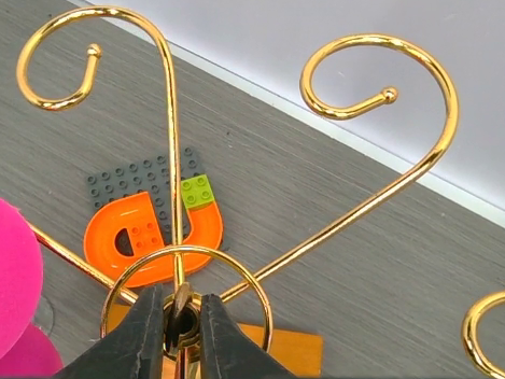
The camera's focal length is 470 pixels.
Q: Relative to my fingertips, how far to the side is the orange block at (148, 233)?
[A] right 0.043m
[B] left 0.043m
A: [B]
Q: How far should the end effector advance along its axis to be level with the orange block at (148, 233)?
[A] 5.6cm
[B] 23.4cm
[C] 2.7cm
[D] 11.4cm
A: [B]
